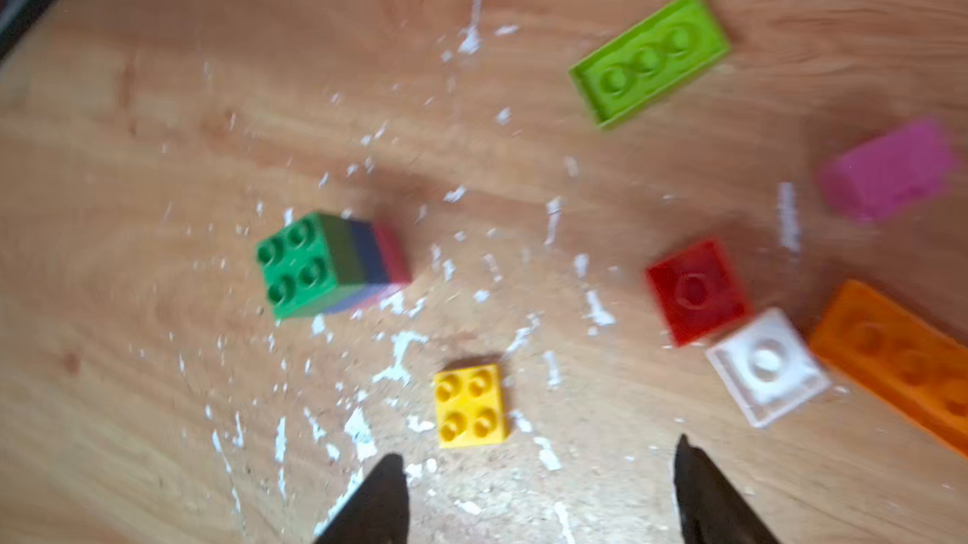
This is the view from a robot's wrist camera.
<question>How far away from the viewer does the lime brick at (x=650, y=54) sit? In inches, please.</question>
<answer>8.4 in</answer>
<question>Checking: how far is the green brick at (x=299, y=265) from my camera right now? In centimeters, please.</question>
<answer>18.8 cm</answer>
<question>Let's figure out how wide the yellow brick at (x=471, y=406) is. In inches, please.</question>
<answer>1.3 in</answer>
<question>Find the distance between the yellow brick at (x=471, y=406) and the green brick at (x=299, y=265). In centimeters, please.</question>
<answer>9.5 cm</answer>
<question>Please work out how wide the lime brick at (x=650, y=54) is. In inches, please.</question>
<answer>1.3 in</answer>
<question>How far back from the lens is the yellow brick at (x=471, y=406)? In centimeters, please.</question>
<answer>21.2 cm</answer>
